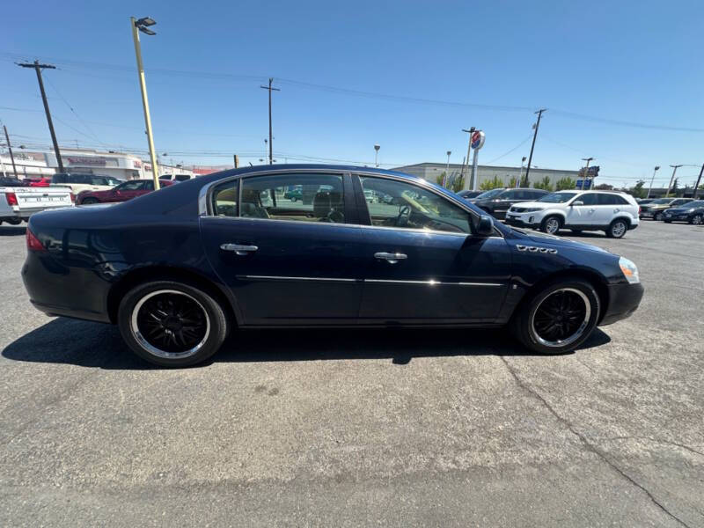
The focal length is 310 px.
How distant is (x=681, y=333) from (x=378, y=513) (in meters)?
4.02

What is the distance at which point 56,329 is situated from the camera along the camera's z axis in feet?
9.96

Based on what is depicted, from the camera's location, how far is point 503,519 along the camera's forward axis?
56.1 inches

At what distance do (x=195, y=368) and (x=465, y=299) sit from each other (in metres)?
2.30

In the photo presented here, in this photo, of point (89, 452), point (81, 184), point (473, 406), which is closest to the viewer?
point (89, 452)

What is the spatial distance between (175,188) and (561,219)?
11.9 m

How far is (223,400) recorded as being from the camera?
213cm

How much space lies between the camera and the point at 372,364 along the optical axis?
262 centimetres

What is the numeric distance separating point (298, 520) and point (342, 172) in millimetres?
2285

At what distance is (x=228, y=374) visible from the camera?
95.6 inches

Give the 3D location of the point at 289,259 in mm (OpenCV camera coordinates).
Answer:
(-475, -37, 2371)

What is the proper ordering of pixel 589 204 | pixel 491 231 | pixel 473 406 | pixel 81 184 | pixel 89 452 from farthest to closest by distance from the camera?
pixel 81 184, pixel 589 204, pixel 491 231, pixel 473 406, pixel 89 452

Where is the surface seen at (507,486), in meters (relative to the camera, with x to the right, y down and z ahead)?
(0.80, 1.14, 1.59)

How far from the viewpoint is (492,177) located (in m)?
74.9

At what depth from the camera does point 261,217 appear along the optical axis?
2.48 m

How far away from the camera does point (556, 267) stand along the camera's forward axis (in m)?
2.69

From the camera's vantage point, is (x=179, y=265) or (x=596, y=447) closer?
(x=596, y=447)

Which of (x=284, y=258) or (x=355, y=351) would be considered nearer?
(x=284, y=258)

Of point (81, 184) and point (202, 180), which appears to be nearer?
point (202, 180)

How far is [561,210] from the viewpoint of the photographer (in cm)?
1058

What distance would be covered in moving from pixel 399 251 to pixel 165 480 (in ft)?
6.53

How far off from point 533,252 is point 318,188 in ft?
6.30

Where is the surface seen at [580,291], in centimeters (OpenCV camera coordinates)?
(205, 25, 278)
